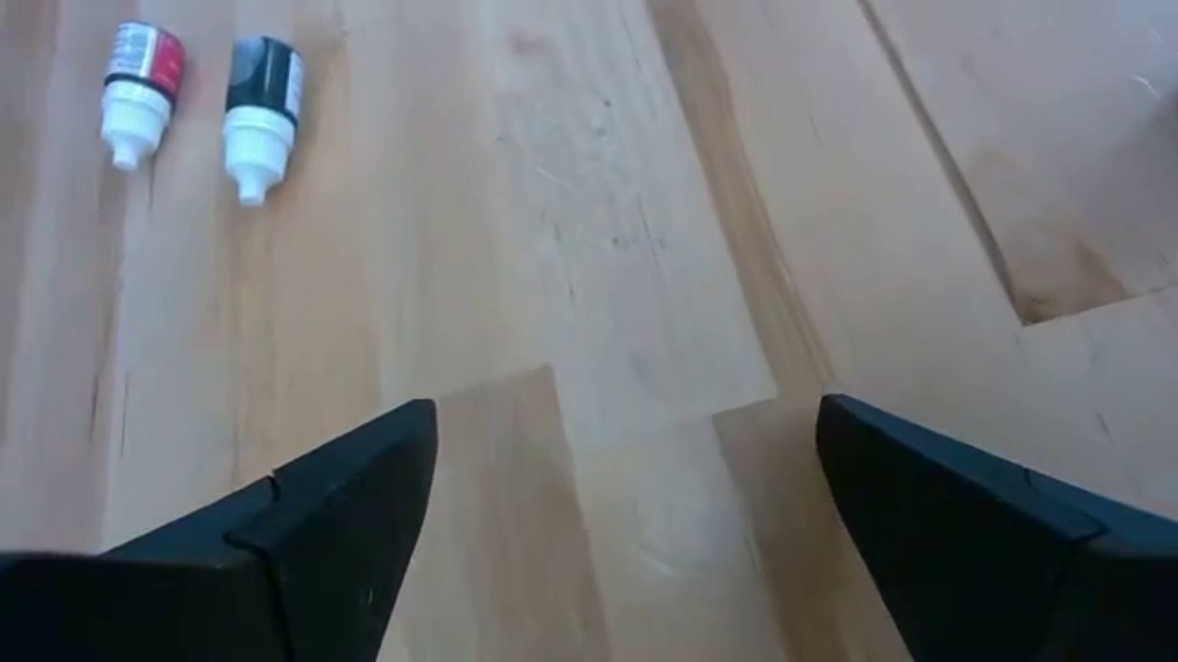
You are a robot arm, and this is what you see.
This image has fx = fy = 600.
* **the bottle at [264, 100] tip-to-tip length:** 5.0 cm
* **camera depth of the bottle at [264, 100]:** 16.5 cm
